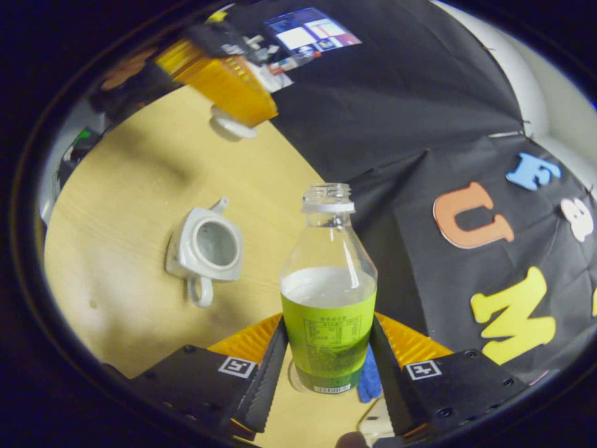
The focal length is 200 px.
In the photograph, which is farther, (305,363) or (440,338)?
(440,338)

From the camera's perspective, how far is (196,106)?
328mm

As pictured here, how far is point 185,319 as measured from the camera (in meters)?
0.158

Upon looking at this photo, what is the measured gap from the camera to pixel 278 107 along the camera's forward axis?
0.927 m

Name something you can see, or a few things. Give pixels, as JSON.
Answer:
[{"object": "small white lid", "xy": [232, 126]}]

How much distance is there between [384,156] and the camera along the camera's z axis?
966 mm

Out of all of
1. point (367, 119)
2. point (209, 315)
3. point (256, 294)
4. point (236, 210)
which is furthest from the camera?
point (367, 119)

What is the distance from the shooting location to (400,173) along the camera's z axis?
929 mm

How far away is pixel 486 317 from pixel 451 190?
2.124 feet

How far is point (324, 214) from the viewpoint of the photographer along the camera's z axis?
0.346ft

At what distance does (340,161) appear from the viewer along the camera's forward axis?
101.0 centimetres

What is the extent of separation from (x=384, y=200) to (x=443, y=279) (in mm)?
500

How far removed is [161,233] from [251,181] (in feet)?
0.778

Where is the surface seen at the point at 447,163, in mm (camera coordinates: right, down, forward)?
(783, -388, 808)

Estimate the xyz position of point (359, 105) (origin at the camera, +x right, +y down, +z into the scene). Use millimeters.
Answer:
(277, -697, 822)

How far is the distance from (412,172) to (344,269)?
1.026m

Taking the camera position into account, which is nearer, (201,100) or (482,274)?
(201,100)

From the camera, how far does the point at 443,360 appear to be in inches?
1.83
